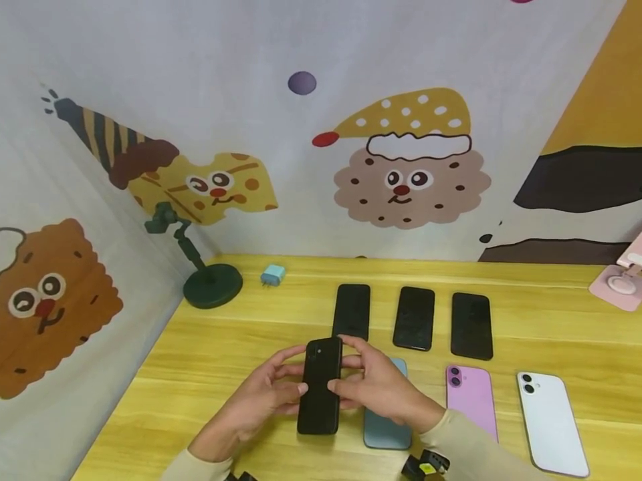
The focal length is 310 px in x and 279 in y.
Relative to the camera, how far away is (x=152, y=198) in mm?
627

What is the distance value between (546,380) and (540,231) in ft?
1.01

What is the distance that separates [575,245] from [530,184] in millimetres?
246

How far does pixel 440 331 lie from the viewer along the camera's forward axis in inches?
23.08

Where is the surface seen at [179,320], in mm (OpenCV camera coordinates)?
(-291, 185, 675)

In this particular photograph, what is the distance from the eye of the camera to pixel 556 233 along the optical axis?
23.62 inches

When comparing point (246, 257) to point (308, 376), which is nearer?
point (308, 376)

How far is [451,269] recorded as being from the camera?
691mm

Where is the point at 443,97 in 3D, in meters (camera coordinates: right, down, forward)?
(0.165, -0.213, 0.409)

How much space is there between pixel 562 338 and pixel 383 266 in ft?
1.23

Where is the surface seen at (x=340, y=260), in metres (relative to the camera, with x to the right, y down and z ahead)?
(0.049, 0.055, 0.760)

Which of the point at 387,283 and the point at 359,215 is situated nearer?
the point at 359,215

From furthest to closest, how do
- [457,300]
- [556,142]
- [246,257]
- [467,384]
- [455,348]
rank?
1. [246,257]
2. [457,300]
3. [455,348]
4. [467,384]
5. [556,142]

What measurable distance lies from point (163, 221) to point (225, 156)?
0.16m

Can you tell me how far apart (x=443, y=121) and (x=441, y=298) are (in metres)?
0.39

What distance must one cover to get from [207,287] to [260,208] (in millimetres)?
238

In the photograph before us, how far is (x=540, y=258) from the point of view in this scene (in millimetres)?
679

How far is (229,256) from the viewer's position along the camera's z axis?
2.635 feet

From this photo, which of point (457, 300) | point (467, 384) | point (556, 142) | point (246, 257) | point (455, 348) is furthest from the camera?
point (246, 257)

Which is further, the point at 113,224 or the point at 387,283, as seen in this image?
the point at 387,283

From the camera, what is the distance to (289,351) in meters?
0.52

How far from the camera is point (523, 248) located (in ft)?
2.15

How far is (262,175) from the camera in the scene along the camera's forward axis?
570 mm
